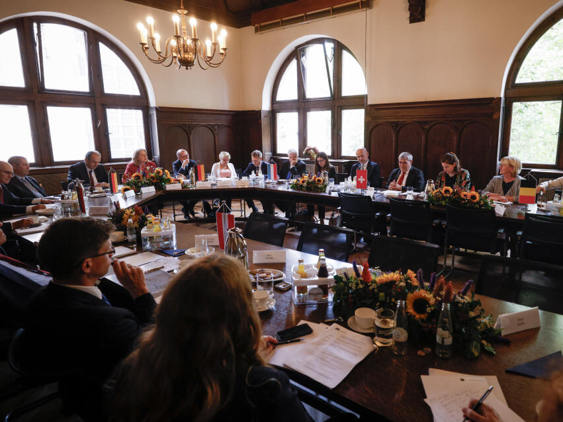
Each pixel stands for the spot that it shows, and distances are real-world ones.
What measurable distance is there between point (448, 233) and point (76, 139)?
6691 mm

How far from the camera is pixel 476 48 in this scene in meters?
5.21

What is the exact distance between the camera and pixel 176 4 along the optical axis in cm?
744

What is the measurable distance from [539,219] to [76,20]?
769 centimetres

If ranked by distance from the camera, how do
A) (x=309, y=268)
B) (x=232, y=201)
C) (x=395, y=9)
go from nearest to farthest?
1. (x=309, y=268)
2. (x=395, y=9)
3. (x=232, y=201)

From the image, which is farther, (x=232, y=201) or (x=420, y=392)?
(x=232, y=201)

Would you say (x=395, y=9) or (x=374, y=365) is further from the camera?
(x=395, y=9)

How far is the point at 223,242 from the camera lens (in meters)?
2.35

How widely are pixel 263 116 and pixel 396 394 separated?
7.98m

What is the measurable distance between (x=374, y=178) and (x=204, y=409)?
516 cm

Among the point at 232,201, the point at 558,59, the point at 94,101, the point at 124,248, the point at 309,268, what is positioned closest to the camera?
the point at 309,268

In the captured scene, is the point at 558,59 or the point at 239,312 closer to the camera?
the point at 239,312

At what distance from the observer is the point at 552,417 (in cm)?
55

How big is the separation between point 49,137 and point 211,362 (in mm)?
7176

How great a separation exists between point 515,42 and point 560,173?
2106 millimetres

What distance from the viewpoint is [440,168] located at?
594 centimetres

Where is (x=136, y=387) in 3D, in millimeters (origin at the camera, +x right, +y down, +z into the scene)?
(-313, 389, 842)

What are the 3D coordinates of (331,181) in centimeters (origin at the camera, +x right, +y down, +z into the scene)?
(89, -52, 610)

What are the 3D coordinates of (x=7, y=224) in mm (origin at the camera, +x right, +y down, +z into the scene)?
(-2328, 106, 3379)

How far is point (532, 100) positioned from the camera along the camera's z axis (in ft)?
16.3

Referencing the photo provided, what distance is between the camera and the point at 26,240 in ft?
10.1

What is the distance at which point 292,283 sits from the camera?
1.85 meters

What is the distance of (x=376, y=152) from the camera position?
6752mm
